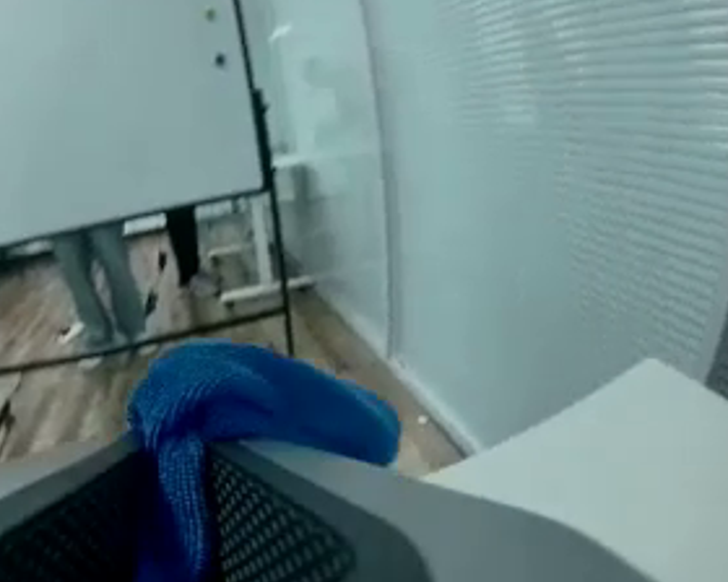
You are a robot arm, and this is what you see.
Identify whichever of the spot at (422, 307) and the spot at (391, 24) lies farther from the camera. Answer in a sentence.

The spot at (422, 307) is further away.

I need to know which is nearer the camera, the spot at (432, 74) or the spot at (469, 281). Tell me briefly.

The spot at (432, 74), it seems.

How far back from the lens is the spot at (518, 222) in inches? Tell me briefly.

38.2in.

